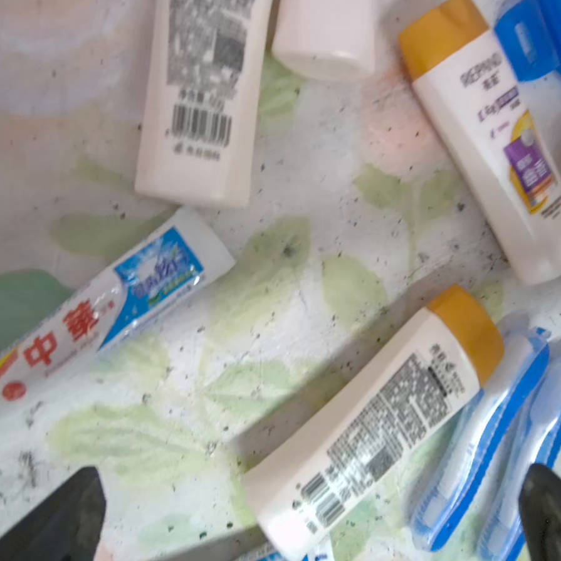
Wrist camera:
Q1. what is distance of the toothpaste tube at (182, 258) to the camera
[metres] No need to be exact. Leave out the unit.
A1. 0.15

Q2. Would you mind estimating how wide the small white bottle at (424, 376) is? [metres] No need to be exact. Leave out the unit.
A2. 0.04

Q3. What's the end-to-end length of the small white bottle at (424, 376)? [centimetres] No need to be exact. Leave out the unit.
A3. 12

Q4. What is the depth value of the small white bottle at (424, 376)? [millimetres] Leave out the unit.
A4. 175

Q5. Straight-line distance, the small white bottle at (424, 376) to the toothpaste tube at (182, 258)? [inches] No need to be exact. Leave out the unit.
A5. 4

